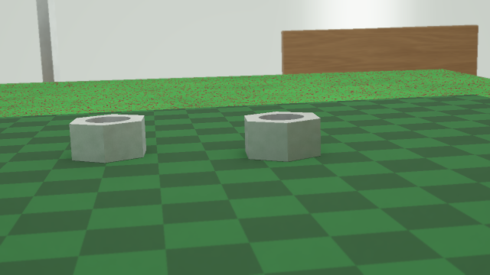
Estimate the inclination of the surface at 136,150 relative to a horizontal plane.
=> ~90°
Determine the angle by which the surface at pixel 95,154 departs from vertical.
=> ~0°
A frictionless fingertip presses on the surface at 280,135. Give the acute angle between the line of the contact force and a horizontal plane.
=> ~0°
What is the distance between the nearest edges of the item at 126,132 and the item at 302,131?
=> ~5.6 cm
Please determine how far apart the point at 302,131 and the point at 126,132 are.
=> ~9.4 cm
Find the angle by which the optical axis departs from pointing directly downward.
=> ~80°
